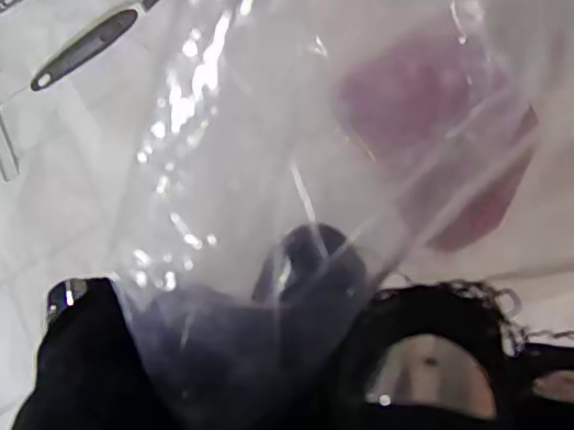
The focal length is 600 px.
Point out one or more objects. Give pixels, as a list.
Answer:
- bag (491,70)

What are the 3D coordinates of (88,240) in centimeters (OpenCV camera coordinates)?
(-19.3, 2.6, 57.3)

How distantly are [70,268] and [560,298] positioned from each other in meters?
0.435

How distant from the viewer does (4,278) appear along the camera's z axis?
0.582 meters

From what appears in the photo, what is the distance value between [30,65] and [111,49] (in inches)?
3.79

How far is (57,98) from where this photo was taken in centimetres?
62.1

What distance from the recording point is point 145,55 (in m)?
0.607

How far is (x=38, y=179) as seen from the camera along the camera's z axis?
602 mm

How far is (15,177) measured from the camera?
1.996 feet

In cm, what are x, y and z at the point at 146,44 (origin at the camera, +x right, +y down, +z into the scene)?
(-14.2, -17.0, 61.0)

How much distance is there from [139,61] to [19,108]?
14.2cm

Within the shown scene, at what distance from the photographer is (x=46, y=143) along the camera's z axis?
0.611m

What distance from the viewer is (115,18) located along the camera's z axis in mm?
626

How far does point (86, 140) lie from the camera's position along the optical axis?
0.601 metres
